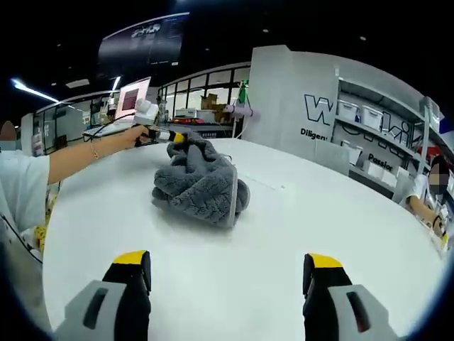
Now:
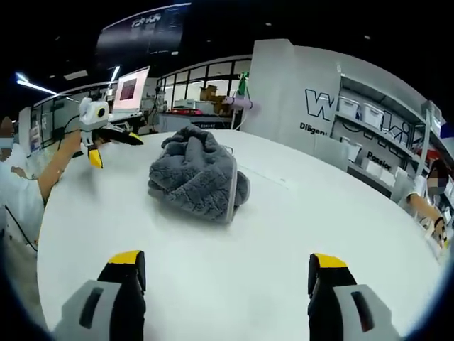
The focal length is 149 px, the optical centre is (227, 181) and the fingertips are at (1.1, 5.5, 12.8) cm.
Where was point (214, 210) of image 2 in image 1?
[216, 212]
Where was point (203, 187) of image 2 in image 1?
[206, 192]
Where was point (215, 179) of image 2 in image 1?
[217, 184]
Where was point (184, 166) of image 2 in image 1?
[186, 173]
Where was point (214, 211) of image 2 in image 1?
[217, 214]
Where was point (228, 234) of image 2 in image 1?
[229, 239]
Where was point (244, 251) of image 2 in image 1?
[244, 254]
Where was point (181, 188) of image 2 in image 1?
[185, 192]
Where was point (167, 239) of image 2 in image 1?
[169, 243]
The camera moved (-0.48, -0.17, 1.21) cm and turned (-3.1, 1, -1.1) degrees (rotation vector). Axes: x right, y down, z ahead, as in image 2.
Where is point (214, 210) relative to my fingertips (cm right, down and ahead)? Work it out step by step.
Match in image 1: (216, 212)
Lens distortion: small
Corrected for the turn = (216, 212) rotated by (3.1, -1, 1.1) degrees = (213, 203)
Disparity in y = 203 - 210 = -7 px, too small to triangulate
Depth ~ 20.3 cm
Right of the camera = (x - centre x) * depth / focal length = (214 - 227) * 20.3 / 149 = -1.8 cm
Down from the camera = (y - centre y) * depth / focal length = (210 - 181) * 20.3 / 149 = 4.0 cm
Offset = (right, down, depth) - fingertips = (-1.8, 4.0, 20.3) - (1.1, 5.5, 12.8) = (-2.9, -1.5, 7.5) cm
Between the fingers? no
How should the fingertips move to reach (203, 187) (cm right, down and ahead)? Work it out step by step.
Match in image 1: (206, 192)
Lens distortion: small
Corrected for the turn = (206, 192) rotated by (3.1, -1, 1.1) degrees = (203, 184)
Disparity in y = 184 - 187 = -3 px, too small to triangulate
Depth ~ 20.5 cm
Right of the camera = (x - centre x) * depth / focal length = (203 - 227) * 20.5 / 149 = -3.3 cm
Down from the camera = (y - centre y) * depth / focal length = (187 - 181) * 20.5 / 149 = 0.8 cm
Offset = (right, down, depth) - fingertips = (-3.3, 0.8, 20.5) - (1.1, 5.5, 12.8) = (-4.4, -4.7, 7.7) cm
Between the fingers? no
